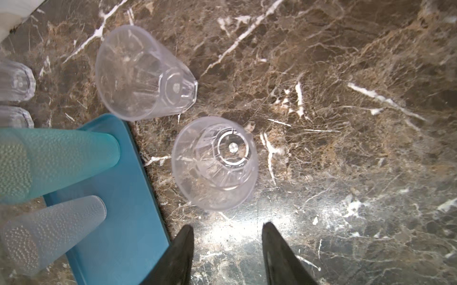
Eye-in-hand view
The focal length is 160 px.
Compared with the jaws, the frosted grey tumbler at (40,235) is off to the left.
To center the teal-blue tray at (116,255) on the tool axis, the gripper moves 218 millimetres to the left and 243 millimetres down.
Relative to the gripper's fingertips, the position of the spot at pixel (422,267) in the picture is lower.
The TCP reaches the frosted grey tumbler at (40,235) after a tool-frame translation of 247 millimetres to the left, 112 millimetres down and 78 millimetres forward.
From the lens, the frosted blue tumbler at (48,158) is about 178 millimetres away.
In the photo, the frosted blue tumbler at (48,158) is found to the left of the gripper.
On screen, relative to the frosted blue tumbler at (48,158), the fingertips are lower.
